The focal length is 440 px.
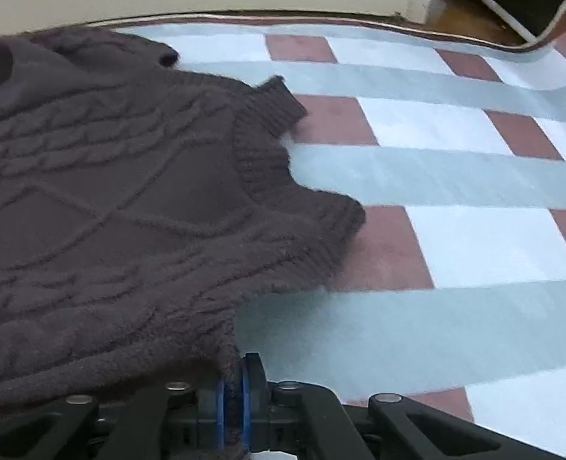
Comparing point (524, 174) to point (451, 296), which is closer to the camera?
point (451, 296)

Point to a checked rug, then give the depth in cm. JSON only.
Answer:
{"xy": [510, 234], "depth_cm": 28.3}

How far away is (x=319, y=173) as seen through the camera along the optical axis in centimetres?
30.0

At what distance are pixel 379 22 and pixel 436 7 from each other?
5.19 inches

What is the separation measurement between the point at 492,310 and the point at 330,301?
0.326 feet

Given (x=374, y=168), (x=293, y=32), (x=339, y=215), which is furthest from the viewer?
(x=293, y=32)

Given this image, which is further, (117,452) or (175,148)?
(175,148)

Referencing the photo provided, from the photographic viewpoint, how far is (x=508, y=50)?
48.6 centimetres

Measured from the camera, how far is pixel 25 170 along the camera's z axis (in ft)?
0.823

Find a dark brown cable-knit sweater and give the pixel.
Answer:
[11, 208]

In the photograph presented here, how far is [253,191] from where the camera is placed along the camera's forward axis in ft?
0.847

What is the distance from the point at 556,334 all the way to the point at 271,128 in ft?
0.752

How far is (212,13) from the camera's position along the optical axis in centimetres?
47.4

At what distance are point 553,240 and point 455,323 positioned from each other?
123 mm

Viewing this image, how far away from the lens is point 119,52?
339 mm

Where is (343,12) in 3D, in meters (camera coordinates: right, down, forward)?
(0.079, -0.265, 0.501)

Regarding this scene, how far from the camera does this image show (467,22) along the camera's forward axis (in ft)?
1.763

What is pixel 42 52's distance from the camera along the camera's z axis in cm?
31.2

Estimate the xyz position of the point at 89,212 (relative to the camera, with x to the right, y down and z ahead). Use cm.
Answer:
(-10.9, -1.1, 23.8)
